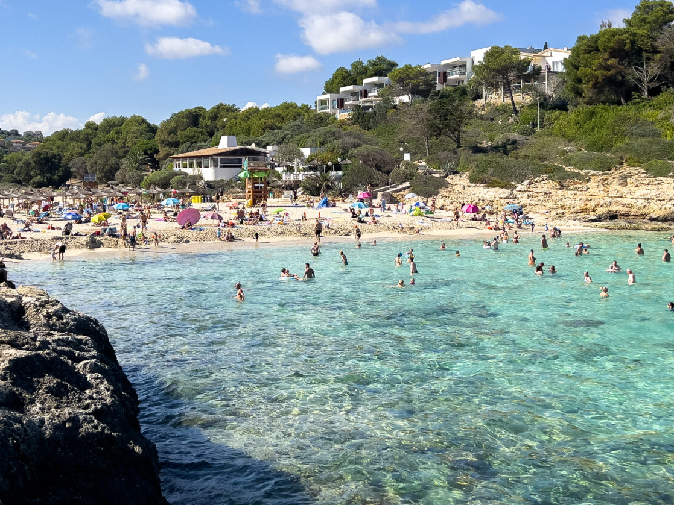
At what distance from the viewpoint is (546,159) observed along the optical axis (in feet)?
188

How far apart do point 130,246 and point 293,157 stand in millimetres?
37862

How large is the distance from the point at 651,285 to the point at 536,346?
1115 centimetres

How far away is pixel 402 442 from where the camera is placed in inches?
448

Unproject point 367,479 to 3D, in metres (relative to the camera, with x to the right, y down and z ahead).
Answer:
(0.41, 3.27, 10.08)

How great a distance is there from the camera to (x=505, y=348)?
57.3ft

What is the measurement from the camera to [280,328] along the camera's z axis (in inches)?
765

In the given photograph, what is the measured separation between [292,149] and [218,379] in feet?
203

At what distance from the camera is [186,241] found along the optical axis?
39821mm

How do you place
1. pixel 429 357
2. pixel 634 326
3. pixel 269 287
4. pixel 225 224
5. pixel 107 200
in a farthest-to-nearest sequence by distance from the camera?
pixel 107 200 → pixel 225 224 → pixel 269 287 → pixel 634 326 → pixel 429 357

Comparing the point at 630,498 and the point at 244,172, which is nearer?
the point at 630,498

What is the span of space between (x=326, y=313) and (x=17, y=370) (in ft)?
46.7

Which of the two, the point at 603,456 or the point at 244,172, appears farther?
the point at 244,172

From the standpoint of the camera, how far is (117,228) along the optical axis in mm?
41716

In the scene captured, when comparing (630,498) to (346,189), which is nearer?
(630,498)

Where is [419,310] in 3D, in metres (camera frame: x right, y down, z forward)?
(2.66, 1.81, 22.07)

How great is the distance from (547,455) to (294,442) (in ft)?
13.3

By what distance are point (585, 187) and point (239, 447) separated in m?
46.1

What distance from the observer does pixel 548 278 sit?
91.8 feet

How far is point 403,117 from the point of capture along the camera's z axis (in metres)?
73.1

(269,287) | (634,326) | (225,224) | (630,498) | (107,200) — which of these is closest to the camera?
(630,498)

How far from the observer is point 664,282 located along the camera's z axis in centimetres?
2695

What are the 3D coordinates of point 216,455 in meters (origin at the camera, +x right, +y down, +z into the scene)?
(-1.97, 3.22, 10.86)
